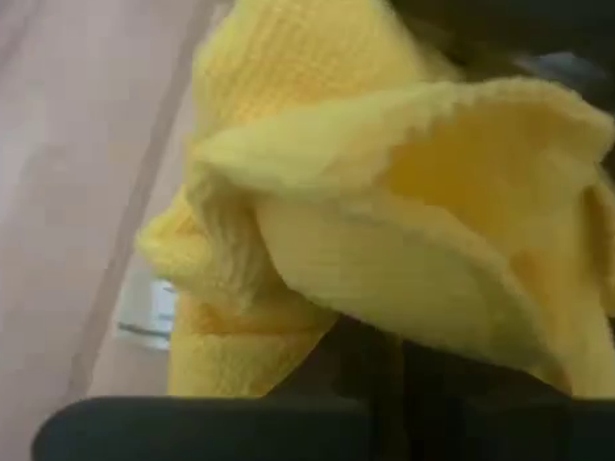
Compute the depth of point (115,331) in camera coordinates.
124 millimeters
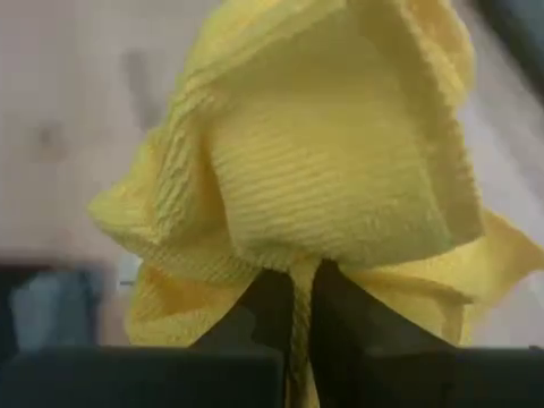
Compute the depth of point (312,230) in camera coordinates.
84 millimeters
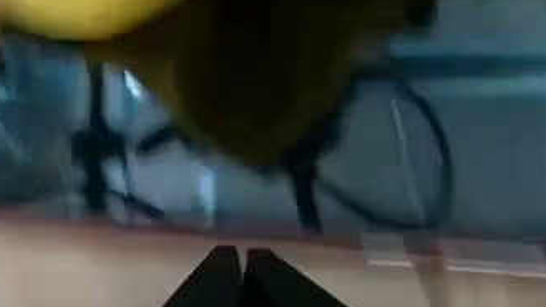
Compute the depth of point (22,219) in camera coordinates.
115 millimeters
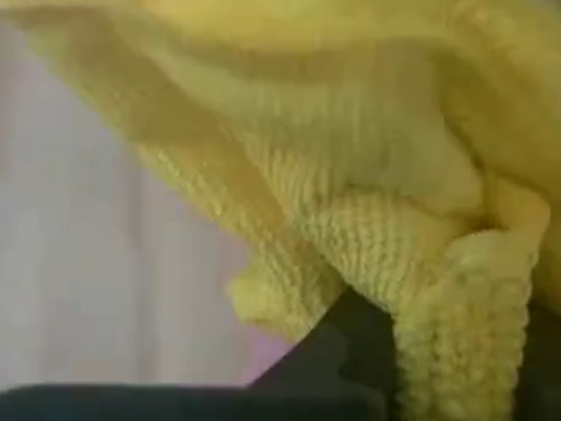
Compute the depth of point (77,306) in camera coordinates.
182 millimeters
